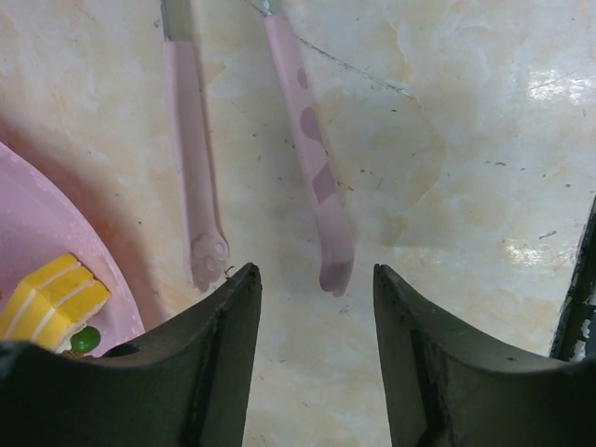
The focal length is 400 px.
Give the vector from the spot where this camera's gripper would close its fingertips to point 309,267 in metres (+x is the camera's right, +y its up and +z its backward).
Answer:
(-0.002, 0.000, -0.028)

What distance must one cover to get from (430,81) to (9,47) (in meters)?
0.176

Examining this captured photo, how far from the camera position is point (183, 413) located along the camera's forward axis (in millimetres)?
65

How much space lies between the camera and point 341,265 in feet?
0.564

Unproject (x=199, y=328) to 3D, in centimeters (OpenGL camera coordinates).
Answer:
(-2.1, -2.3, -8.9)

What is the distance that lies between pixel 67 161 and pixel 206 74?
3.55 inches

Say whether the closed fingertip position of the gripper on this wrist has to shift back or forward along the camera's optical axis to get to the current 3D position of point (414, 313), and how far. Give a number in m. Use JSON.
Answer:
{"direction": "back", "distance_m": 0.053}

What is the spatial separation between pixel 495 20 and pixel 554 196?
0.061m

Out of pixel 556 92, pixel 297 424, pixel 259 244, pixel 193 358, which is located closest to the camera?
pixel 193 358

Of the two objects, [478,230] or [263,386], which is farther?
[263,386]

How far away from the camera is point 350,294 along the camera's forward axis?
0.177 meters

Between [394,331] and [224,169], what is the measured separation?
0.321 feet

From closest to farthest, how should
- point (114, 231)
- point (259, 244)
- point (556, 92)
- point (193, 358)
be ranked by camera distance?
point (193, 358)
point (556, 92)
point (259, 244)
point (114, 231)

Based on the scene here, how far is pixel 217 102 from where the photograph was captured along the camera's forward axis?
157 mm

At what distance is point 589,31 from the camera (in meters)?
0.109

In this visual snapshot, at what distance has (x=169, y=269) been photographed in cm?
20.5

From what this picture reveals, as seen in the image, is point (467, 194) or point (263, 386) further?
point (263, 386)

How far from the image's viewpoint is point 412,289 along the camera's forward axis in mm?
117

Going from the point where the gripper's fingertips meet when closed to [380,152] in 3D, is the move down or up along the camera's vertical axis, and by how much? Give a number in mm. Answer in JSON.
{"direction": "up", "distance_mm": 45}

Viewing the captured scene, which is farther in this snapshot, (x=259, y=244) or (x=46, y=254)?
(x=46, y=254)

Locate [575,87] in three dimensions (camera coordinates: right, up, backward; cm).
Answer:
(8.3, 4.1, -11.6)

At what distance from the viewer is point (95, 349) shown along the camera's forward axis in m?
0.232

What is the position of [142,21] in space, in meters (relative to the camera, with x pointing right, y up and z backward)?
(-0.058, 0.075, -0.152)

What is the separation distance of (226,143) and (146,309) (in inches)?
4.44

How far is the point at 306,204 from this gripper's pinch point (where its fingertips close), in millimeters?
31

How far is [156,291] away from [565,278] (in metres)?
0.188

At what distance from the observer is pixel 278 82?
0.477ft
